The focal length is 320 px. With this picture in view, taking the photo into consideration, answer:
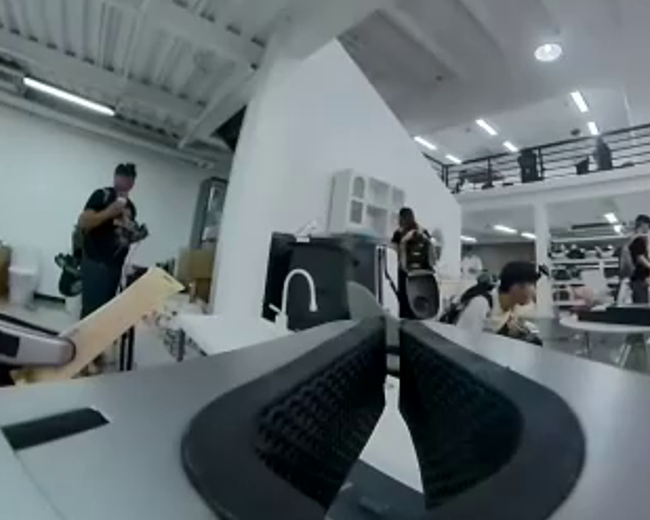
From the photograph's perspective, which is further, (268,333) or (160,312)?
(160,312)

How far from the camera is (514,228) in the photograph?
19.849 feet

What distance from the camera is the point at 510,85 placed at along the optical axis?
17.277 feet

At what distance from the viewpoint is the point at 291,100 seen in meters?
2.062

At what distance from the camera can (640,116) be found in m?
3.599

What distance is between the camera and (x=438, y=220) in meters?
4.426

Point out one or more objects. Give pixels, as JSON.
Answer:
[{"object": "wooden utensil", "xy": [108, 329]}]

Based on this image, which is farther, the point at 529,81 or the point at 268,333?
the point at 529,81

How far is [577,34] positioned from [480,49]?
2.102 meters

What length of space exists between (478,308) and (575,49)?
20.479 feet

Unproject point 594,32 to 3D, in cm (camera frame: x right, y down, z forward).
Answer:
(510.3, -407.4, 360.4)

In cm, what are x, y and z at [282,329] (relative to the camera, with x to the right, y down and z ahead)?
(-20.5, 33.7, 162.5)

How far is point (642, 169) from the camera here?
3.619 m

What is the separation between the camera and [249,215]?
1.989 metres

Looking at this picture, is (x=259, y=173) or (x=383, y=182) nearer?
(x=259, y=173)

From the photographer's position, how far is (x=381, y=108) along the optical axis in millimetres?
3664

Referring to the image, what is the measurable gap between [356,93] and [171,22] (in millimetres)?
2220

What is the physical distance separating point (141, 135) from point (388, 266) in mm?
4053
